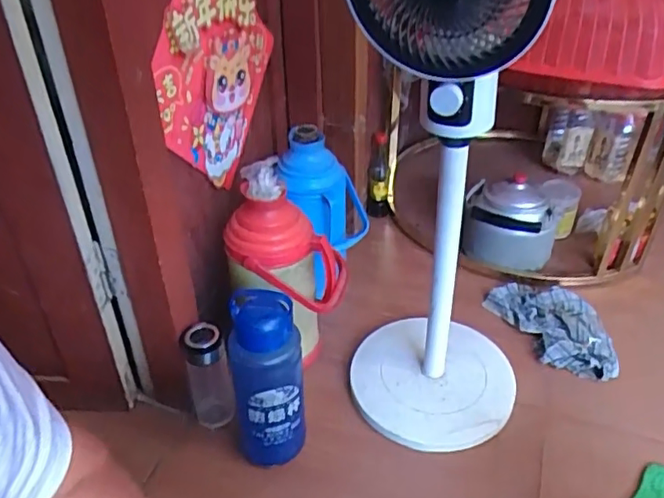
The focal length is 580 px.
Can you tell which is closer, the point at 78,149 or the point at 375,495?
the point at 78,149

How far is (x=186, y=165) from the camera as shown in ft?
3.102

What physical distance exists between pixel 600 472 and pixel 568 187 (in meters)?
0.735

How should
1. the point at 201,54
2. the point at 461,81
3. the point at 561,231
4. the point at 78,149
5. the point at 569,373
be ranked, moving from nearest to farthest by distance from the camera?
1. the point at 461,81
2. the point at 78,149
3. the point at 201,54
4. the point at 569,373
5. the point at 561,231

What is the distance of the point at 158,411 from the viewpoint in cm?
104.0

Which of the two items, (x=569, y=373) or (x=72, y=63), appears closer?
(x=72, y=63)

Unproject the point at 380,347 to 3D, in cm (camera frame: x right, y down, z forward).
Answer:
(9.3, 18.5, 109.6)

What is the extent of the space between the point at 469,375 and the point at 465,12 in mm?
675

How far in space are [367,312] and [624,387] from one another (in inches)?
20.32

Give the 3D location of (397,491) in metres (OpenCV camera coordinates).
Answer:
(0.104, 0.381, 0.914)

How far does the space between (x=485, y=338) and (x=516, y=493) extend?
1.017ft

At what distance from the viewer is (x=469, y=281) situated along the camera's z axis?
129.6 cm

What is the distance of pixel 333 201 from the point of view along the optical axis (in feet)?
3.596

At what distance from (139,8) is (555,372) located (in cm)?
92.3

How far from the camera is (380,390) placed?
1035 millimetres

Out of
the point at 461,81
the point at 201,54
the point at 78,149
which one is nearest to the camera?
the point at 461,81

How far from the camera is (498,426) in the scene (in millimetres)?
979

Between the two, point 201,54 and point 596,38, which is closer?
point 201,54

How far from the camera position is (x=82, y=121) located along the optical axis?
2.449 ft

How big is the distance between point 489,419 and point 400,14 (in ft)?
2.201

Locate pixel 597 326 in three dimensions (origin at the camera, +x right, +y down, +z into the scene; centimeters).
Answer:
(55.2, 16.1, 117.4)

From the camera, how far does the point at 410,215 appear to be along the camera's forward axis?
1475mm

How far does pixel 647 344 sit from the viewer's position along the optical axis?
1.152 meters
